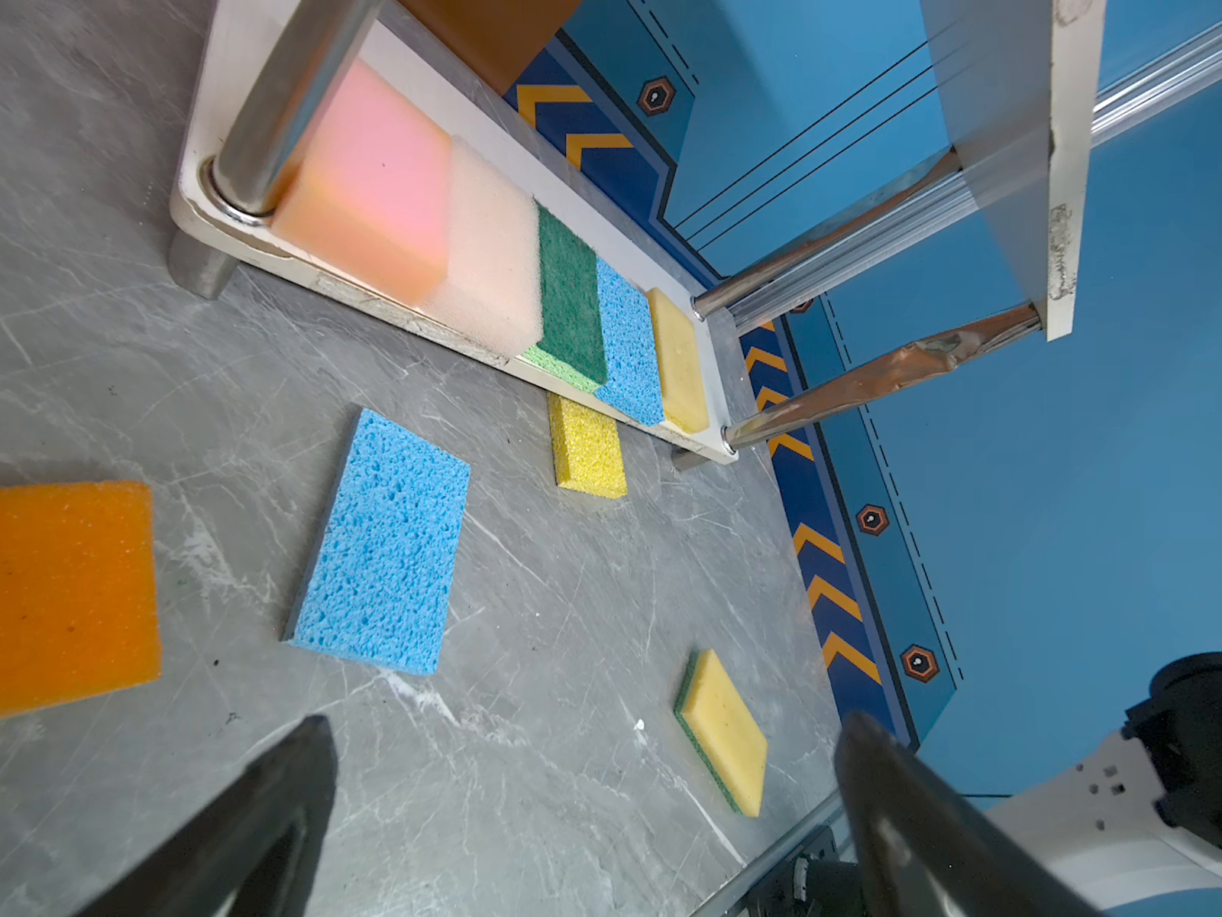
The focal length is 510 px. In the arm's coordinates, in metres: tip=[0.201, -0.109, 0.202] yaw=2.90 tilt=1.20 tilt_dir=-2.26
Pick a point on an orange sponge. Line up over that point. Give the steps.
Orange sponge: pixel (9, 594)
Where the gripper would land: (215, 767)
Offset right in the image: about -0.079 m
Offset up in the image: about 0.044 m
Image right, in the arm's axes = (cos(yaw), sin(yaw)) = (cos(2.90), sin(2.90)) = (-0.971, 0.239)
Image up, in the arm's axes = (-sin(yaw), cos(yaw)) = (-0.239, -0.971)
Move = offset right * image right + offset up * image up = -0.079 * (-0.971, 0.239) + 0.044 * (-0.239, -0.971) = (0.066, -0.062) m
Goal = tip + move = (0.201, -0.109) + (0.066, -0.062) = (0.267, -0.171) m
Length of the move = sqrt(0.066^2 + (-0.062)^2) = 0.091 m
Lined up to begin with (within 0.02 m)? 0.091 >= 0.02, so no
